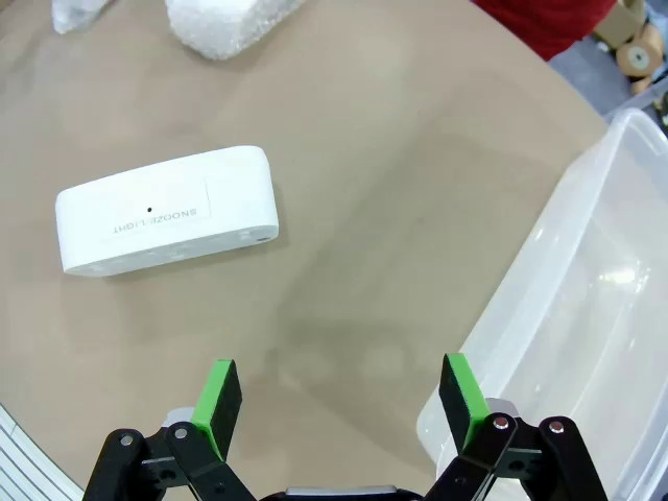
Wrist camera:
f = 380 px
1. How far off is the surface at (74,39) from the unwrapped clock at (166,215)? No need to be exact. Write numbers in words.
two hundred sixty-three millimetres
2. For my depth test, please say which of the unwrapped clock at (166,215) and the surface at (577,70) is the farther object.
the surface at (577,70)
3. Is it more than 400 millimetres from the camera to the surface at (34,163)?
no
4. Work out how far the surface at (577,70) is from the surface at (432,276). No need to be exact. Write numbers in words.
two thousand one hundred seventeen millimetres
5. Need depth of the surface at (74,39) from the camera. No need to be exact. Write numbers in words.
two hundred sixty-two millimetres
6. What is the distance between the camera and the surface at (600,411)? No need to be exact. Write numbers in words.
two hundred seventy millimetres
